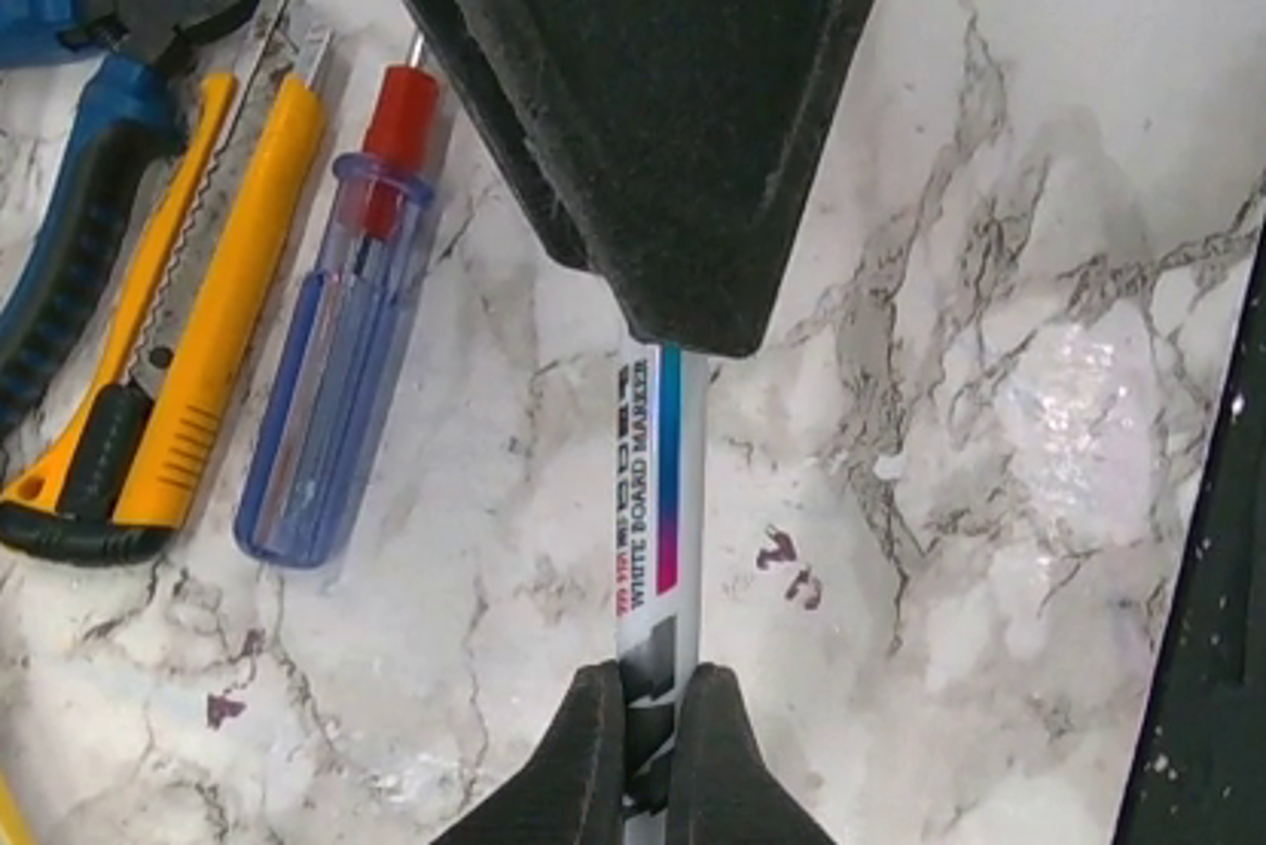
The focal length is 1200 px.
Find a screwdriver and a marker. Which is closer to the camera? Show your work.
Screwdriver: pixel (346, 315), depth ≈ 27.3 cm
Marker: pixel (654, 514), depth ≈ 13.9 cm
Comparison: 13.9 < 27.3
Closer to the camera: marker
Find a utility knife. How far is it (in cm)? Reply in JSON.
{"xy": [190, 315], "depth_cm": 27.5}
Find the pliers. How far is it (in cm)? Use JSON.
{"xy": [77, 215], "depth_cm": 27.5}
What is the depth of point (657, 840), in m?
0.13
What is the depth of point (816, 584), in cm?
28.3
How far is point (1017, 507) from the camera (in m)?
0.28
